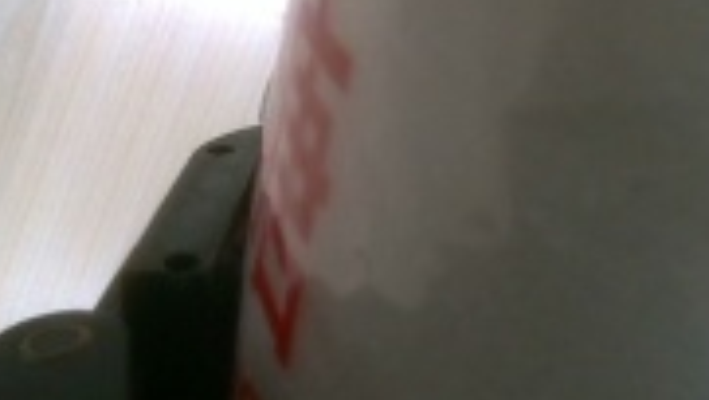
The distance between the camera and point (256, 13) comes out to 34.2 cm.
Of point (127, 362) and point (68, 268), the one with the larger depth is point (68, 268).
Point (229, 339) sits 8.2 cm from the camera.
Of point (107, 166) and point (174, 284), the camera is closer to point (174, 284).
Measured from the camera, point (80, 80) is 30.4 cm away.
The estimated distance from point (256, 13) to point (229, 339) is 27.6 cm.
